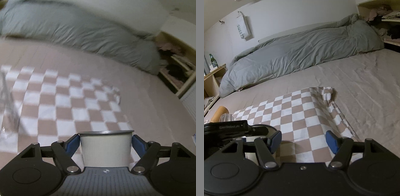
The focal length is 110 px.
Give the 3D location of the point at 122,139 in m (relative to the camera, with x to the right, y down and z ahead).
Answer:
(0.027, 0.046, 0.116)

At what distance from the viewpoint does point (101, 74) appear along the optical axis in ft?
2.136

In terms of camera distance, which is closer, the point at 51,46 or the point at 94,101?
the point at 94,101

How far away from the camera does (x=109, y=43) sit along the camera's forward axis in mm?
927

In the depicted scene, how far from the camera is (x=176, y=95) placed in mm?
1043

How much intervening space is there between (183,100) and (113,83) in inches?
36.84

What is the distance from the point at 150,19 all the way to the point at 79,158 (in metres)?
1.659

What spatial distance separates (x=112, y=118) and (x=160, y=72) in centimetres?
132.8

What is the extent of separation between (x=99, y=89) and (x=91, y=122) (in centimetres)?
14.6

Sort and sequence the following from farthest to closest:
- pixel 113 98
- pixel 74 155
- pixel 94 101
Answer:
pixel 113 98 > pixel 94 101 > pixel 74 155

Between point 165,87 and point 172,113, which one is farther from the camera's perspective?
point 165,87

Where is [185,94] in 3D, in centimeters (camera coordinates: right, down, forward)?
(96.6, -6.7, 96.8)

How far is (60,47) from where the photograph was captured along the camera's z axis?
2.390 ft

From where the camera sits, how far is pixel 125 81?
2.393ft

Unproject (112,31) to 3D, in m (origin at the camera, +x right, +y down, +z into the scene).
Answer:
(0.127, -0.657, 0.956)

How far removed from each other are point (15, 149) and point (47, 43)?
0.776 meters

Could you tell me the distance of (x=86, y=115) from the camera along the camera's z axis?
26.7cm

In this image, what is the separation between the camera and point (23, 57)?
0.465 meters

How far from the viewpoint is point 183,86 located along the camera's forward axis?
3.157ft

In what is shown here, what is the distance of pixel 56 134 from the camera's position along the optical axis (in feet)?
0.651

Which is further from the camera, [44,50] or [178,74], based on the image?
[178,74]

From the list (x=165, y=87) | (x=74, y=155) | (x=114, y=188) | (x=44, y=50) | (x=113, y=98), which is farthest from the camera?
(x=165, y=87)

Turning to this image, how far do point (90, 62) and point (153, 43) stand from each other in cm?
103.3
